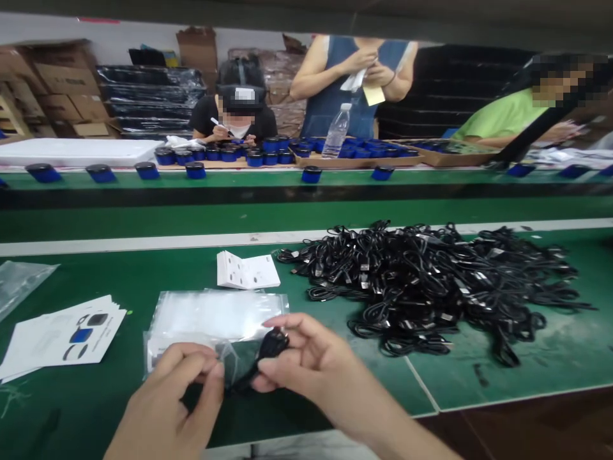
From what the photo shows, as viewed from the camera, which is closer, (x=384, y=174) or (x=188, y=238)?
(x=188, y=238)

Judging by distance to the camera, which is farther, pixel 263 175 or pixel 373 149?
pixel 373 149

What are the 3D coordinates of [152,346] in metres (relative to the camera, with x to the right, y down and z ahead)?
(-0.170, 0.174, 0.191)

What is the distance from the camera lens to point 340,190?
1.120 m

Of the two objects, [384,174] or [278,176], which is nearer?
[278,176]

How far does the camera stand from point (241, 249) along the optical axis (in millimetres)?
373

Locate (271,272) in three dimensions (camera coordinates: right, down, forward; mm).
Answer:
(-58, 93, 327)

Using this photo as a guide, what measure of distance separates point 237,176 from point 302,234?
0.384 m

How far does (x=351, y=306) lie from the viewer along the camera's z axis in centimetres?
32.5

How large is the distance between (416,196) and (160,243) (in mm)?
1289

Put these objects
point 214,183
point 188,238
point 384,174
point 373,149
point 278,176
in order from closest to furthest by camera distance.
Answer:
1. point 188,238
2. point 214,183
3. point 278,176
4. point 384,174
5. point 373,149

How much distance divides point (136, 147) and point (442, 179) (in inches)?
47.66

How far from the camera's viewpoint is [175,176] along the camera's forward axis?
0.602 metres

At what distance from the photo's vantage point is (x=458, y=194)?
125.8 centimetres

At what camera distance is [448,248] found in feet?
1.152

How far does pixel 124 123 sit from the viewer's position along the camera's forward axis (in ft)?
6.045

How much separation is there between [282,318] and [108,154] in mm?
859

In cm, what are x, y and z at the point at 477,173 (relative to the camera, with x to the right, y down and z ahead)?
(68.5, -30.9, 99.8)

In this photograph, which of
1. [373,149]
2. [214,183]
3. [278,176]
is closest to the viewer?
[214,183]

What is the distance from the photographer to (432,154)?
34.73 inches

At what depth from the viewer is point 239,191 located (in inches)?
38.59

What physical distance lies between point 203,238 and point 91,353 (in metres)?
0.249

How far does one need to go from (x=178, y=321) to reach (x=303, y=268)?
0.665 feet
